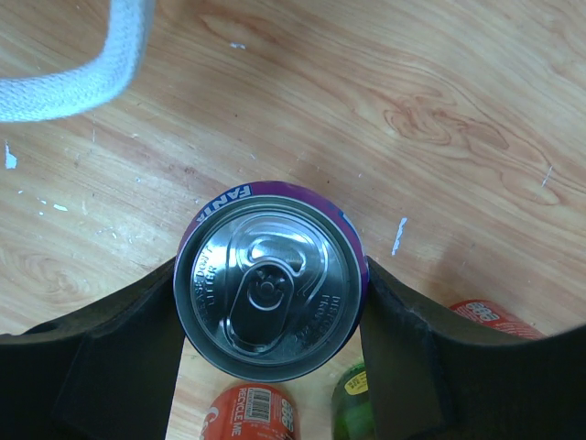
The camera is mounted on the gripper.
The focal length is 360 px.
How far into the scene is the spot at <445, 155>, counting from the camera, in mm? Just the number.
226
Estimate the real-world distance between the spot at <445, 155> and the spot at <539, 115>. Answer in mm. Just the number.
64
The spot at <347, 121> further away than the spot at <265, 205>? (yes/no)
Yes.
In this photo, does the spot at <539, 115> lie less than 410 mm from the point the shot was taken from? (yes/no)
Yes.
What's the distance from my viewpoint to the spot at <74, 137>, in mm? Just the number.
220
